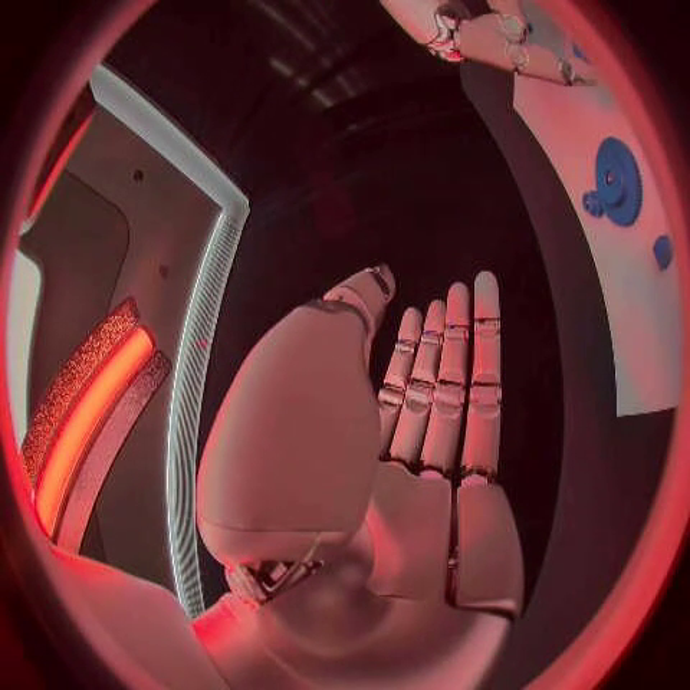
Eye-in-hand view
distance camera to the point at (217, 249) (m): 1.33
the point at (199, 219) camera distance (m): 1.19
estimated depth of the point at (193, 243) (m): 1.17
